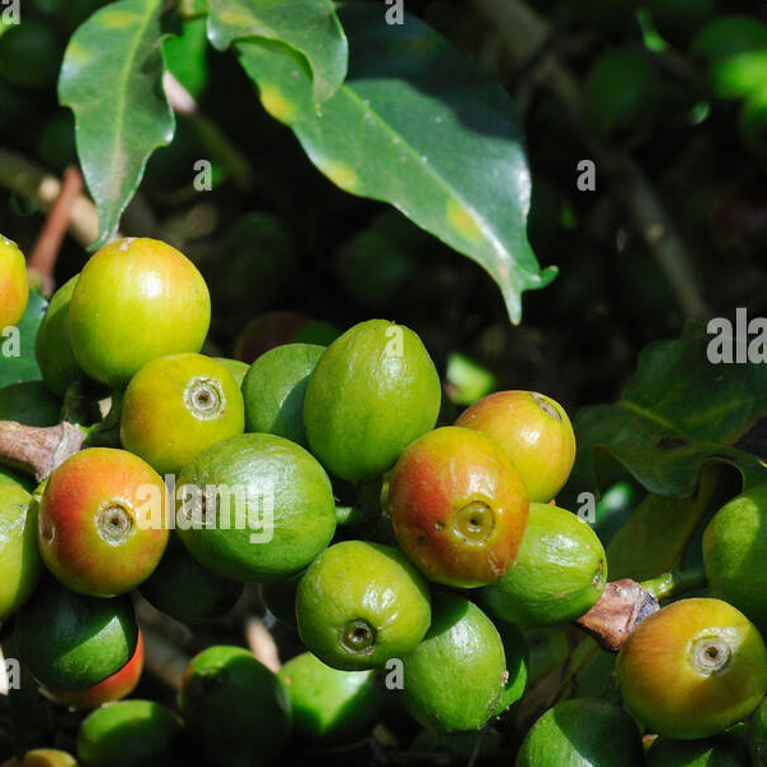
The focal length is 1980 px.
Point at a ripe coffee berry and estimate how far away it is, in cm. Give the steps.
Pixel: (458, 508)
Edges: (432, 431), (482, 586)
Span in the image = sqrt((482 - 432)**2 + (586 - 431)**2) = 163 px
True span ~ 1.4 cm
Depth = focal length * true span / span in the image = 1980 * 1.4 / 163 = 17.0 cm
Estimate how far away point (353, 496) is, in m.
0.182
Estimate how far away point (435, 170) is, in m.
0.235
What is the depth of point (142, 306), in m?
0.177
